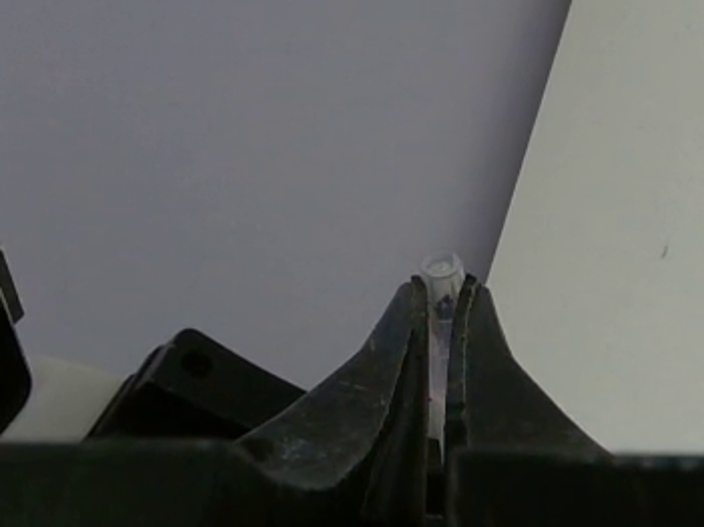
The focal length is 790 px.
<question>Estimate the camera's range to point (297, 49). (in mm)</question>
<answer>720</answer>
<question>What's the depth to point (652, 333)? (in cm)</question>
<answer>56.6</answer>
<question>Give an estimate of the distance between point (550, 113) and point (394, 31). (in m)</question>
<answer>0.174</answer>
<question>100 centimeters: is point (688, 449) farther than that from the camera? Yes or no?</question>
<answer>No</answer>
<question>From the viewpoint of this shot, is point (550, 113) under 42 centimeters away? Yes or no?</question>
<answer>No</answer>
